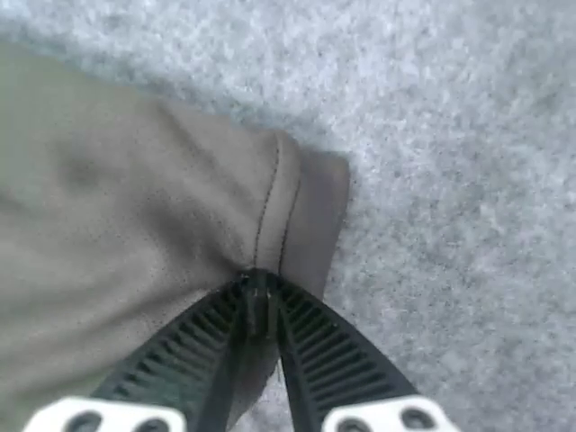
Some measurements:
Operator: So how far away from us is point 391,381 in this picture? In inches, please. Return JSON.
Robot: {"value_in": 3.4}
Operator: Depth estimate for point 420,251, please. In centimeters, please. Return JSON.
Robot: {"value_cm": 12.2}
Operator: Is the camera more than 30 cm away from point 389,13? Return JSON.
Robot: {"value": false}
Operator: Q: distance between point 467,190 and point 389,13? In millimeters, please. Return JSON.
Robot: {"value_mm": 53}
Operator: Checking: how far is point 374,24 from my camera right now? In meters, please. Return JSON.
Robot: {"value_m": 0.105}
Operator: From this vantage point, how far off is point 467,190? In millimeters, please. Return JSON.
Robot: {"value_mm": 117}
